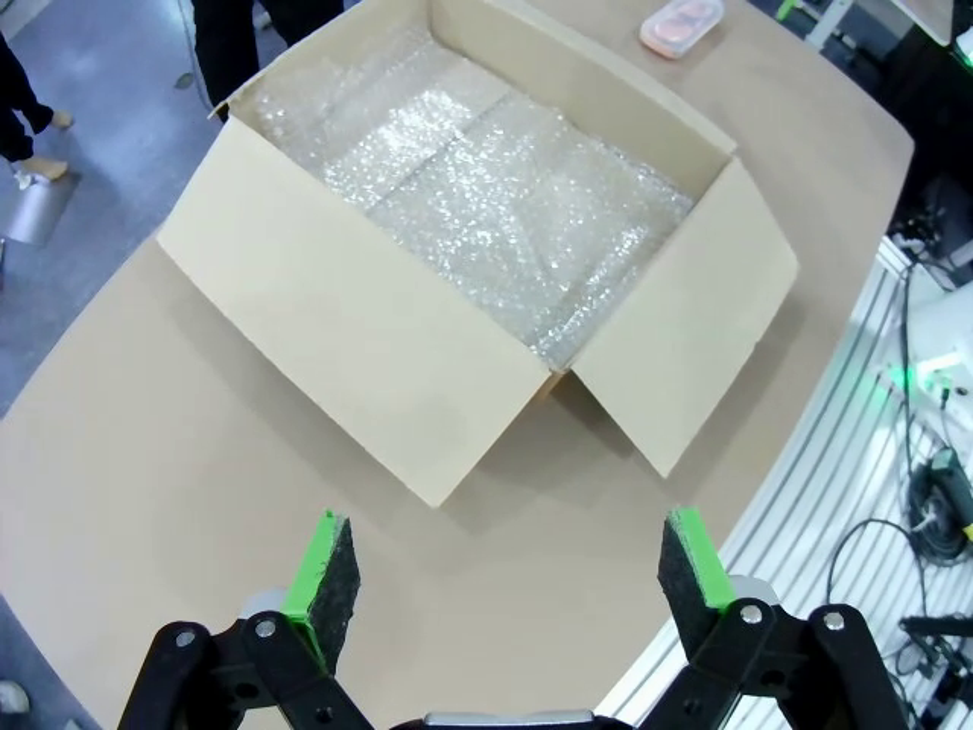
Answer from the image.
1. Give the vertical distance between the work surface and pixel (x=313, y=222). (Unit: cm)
Its height is 9.0 centimeters.
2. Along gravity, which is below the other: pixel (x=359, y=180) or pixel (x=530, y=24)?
Pixel (x=359, y=180) is lower.
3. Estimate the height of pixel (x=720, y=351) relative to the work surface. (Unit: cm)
It's 6.9 centimeters up.
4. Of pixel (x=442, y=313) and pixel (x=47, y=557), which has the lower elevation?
Pixel (x=47, y=557) is lower.
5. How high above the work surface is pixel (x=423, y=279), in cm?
Its height is 9.9 centimeters.
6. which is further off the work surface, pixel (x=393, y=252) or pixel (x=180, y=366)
Pixel (x=393, y=252) is higher.
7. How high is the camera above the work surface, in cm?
It's 44.2 centimeters up.
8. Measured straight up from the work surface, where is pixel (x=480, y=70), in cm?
Its height is 2.3 centimeters.
